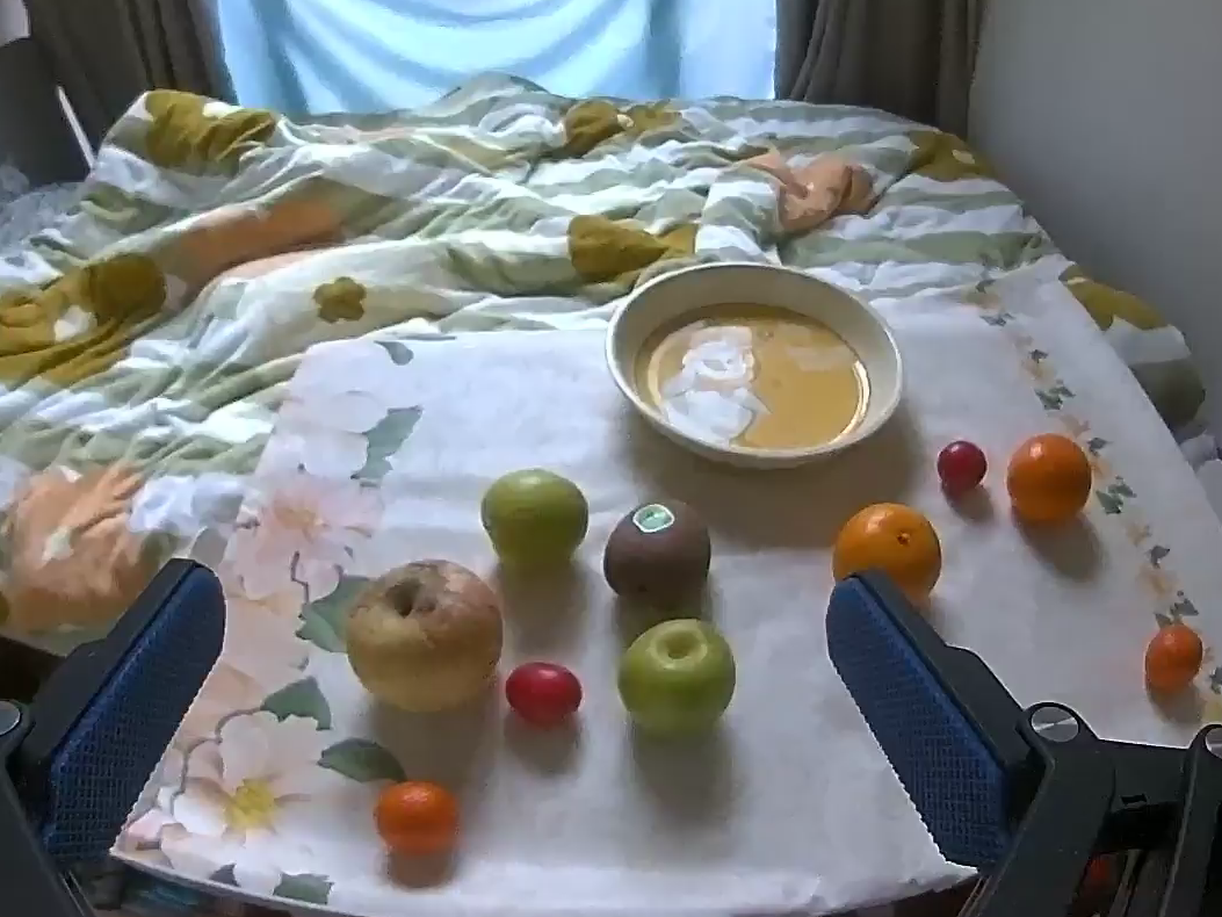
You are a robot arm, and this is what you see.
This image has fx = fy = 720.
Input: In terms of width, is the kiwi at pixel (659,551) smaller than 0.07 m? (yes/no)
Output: Yes.
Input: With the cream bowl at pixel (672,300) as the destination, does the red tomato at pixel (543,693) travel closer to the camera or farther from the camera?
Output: Farther.
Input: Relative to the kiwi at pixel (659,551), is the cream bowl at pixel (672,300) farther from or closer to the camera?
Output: Farther.
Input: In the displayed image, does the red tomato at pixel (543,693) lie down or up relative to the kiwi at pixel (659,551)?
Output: Down.
